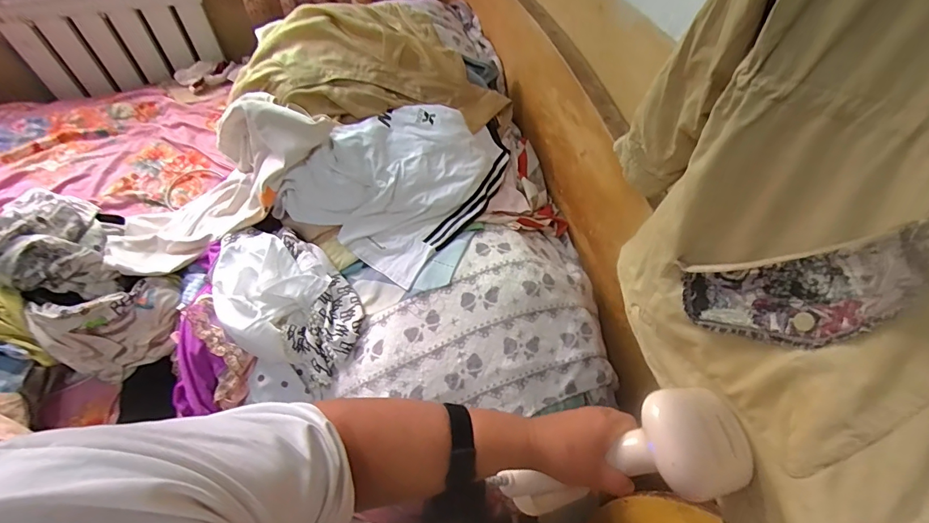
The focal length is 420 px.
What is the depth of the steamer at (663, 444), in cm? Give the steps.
Edge pixels: (488, 480), (753, 458)
Real span ≈ 27.3 cm
Span in pixels = √((753 − 488)² + (480 − 458)²) = 266 px
Distance = focal length × real span / span in pixels = 420 × 27.3 / 266 = 43.1 cm
